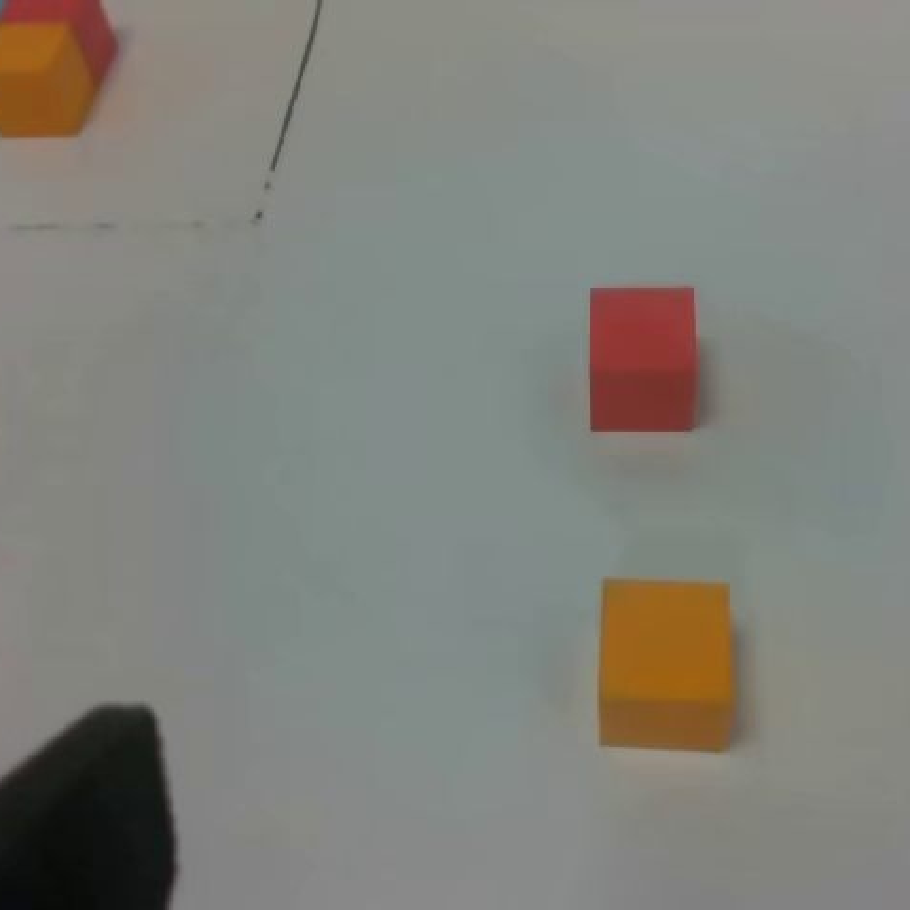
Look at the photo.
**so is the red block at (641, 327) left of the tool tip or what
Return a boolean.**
false

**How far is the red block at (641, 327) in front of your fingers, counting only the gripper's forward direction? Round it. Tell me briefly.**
0.31 meters.

